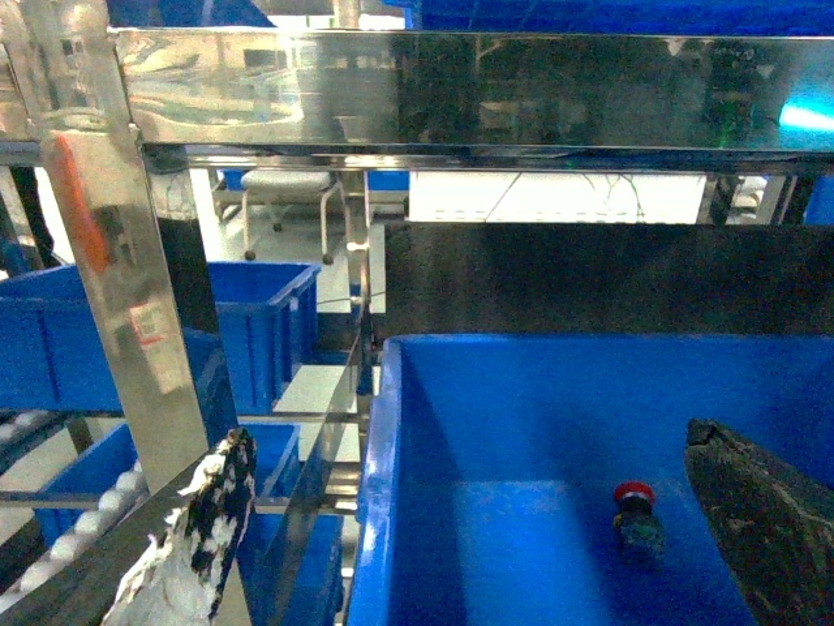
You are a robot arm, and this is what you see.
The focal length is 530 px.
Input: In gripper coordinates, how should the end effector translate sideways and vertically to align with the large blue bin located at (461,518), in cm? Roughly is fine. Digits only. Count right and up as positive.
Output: [3, -35]
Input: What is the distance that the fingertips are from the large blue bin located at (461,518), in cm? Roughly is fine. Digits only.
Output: 44
